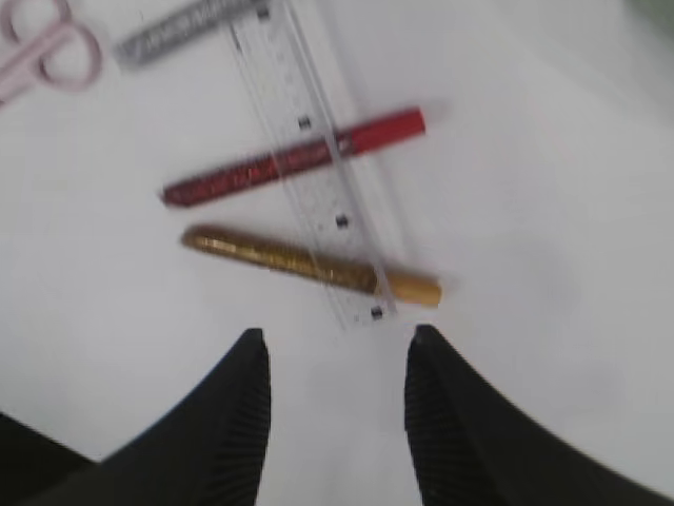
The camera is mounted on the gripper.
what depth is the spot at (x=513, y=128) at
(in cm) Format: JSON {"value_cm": 24.1}
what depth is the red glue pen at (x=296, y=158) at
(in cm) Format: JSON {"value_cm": 24.0}
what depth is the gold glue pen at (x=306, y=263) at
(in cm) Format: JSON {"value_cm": 25.2}
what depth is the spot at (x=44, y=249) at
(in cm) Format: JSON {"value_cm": 27.4}
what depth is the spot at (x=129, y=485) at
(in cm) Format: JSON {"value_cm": 6.3}
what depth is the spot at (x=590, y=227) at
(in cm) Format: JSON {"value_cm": 25.0}
